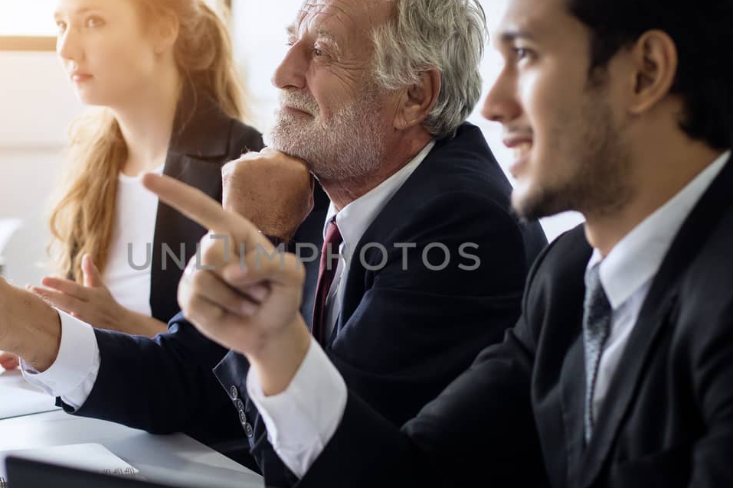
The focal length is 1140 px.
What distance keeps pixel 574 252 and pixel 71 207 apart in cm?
157

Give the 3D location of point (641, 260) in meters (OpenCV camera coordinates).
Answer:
(0.26, 0.02, 1.09)

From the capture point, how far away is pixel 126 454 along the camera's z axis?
1.51 meters

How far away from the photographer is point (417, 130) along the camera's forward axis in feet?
5.95

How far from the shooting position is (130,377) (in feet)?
5.31

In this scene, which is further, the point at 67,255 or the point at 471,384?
the point at 67,255

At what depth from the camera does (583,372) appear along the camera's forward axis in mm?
1139

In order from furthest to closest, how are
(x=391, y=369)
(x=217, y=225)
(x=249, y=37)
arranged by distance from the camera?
(x=249, y=37)
(x=391, y=369)
(x=217, y=225)

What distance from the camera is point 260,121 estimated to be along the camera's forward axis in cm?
413

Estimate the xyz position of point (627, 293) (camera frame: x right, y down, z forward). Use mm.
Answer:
(250, 47, 1111)

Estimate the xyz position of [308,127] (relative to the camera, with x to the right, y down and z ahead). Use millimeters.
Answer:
(-93, -187, 1826)

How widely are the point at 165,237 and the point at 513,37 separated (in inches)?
53.8

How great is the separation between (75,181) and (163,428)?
110 centimetres

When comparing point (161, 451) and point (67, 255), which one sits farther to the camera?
point (67, 255)

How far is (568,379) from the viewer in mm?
1158

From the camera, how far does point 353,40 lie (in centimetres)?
178

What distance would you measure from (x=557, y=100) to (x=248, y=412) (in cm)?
57

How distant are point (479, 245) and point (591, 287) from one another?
0.45 metres

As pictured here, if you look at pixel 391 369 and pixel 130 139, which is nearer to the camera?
pixel 391 369

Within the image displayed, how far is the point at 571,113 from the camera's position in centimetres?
112

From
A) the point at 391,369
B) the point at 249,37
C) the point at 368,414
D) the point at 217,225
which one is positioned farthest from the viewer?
the point at 249,37

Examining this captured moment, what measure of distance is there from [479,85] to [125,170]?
1063 mm

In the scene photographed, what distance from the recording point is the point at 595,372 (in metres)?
1.13
